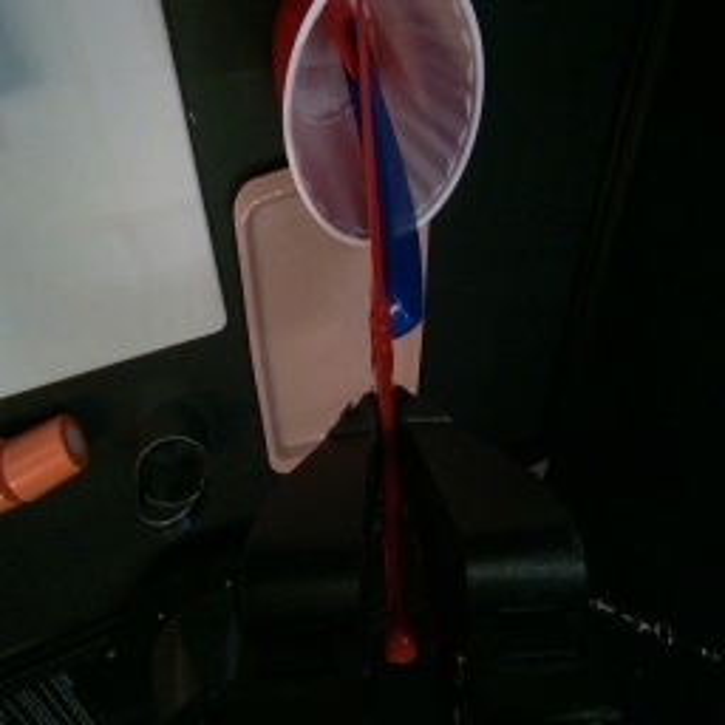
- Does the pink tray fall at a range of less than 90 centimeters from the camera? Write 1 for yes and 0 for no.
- 1
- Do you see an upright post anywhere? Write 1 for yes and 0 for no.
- 0
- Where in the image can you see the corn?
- not in frame
